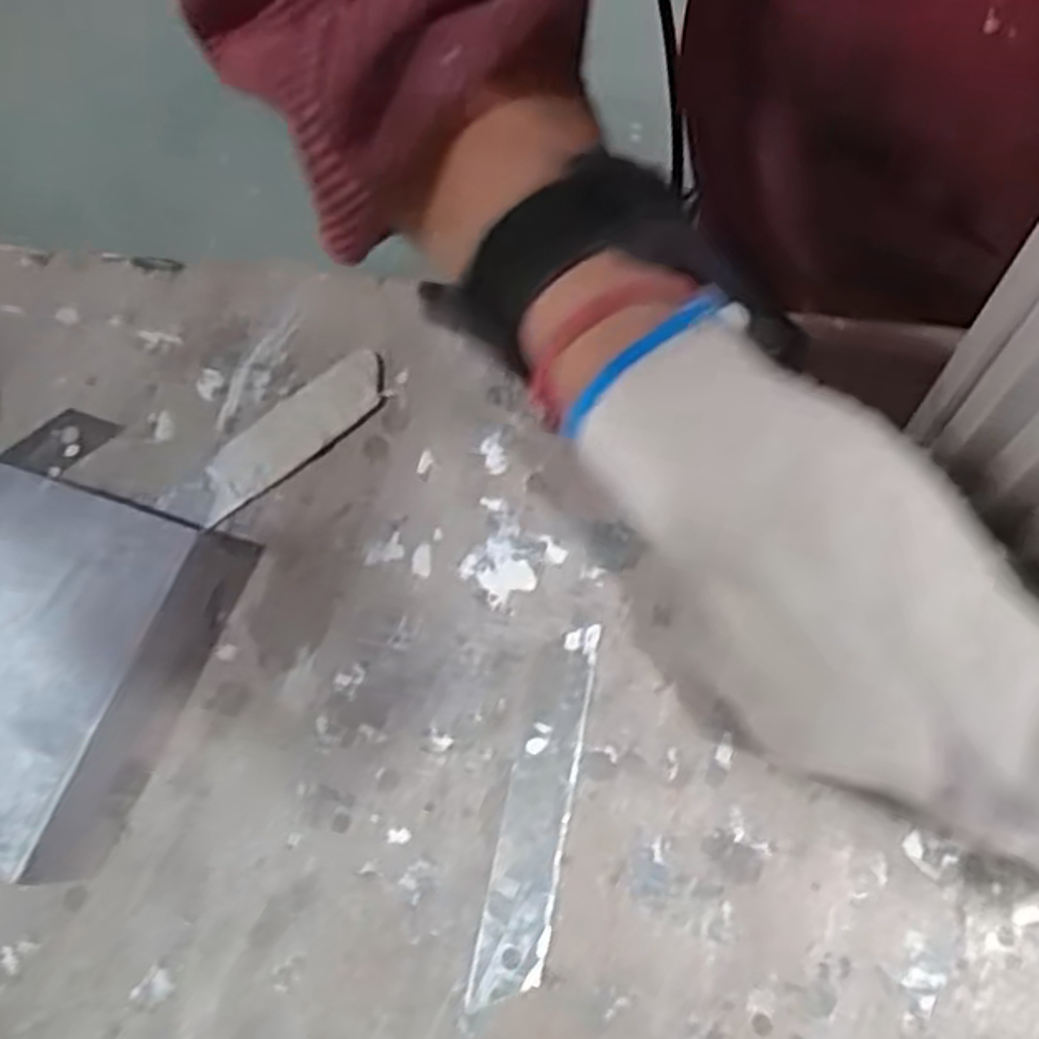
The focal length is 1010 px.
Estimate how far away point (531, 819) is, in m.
0.277
